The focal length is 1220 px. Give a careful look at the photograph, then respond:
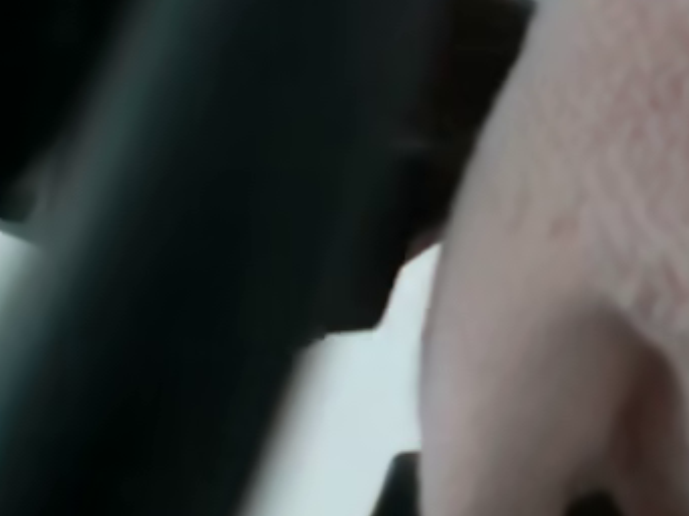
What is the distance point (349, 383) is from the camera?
0.811 ft

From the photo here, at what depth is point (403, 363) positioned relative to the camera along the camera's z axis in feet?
0.75

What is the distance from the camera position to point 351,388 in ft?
0.81

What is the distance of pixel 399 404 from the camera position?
0.762 ft

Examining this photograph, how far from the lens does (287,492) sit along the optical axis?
27.5 centimetres

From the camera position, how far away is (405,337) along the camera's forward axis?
22.8 cm
